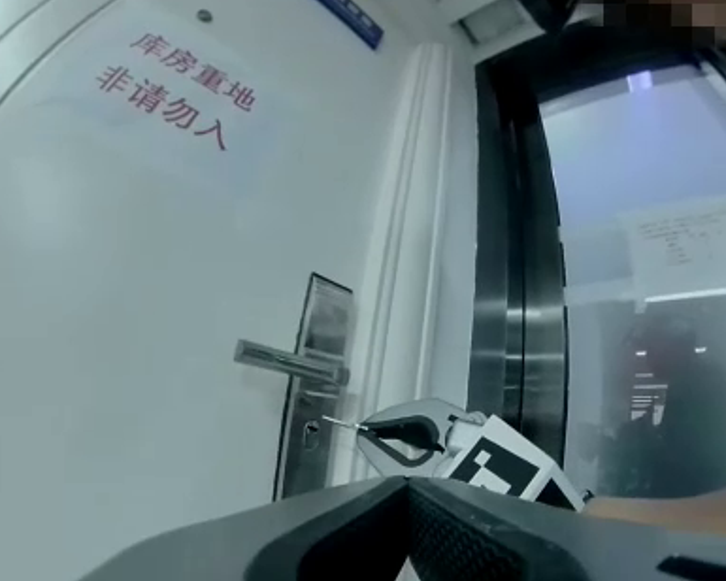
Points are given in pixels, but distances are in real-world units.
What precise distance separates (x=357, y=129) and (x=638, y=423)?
800mm

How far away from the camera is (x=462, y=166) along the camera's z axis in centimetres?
72.4

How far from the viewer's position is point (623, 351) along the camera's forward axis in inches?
17.88

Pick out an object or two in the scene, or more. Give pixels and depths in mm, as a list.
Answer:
- plate [304,389]: 340 mm
- key [334,421]: 351 mm

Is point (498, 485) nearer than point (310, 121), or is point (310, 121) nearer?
point (498, 485)

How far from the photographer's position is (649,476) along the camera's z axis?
318 mm

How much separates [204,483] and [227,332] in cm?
16.6

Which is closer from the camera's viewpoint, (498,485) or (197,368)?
(498,485)

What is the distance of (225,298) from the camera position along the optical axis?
30.9cm

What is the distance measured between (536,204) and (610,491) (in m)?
0.758

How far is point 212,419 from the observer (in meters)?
0.268

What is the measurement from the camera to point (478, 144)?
846mm

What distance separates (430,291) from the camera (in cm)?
47.7

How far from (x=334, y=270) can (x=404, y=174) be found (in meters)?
0.248

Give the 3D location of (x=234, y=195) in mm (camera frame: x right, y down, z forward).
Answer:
(-155, -118, 337)

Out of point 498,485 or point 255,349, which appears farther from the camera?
point 255,349

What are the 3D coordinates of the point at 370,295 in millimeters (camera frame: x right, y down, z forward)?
(11, 7, 427)

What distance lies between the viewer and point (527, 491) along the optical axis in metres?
0.106
